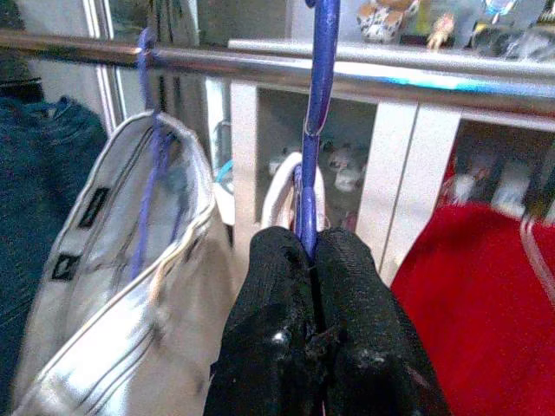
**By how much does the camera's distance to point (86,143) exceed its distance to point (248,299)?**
378 millimetres

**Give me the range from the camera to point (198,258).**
235 millimetres

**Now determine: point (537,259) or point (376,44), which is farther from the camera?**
Point (376,44)

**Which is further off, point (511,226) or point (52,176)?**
Point (52,176)

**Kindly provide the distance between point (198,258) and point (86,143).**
307 millimetres

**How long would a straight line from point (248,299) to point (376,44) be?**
866 millimetres

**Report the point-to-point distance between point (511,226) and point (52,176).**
434 millimetres

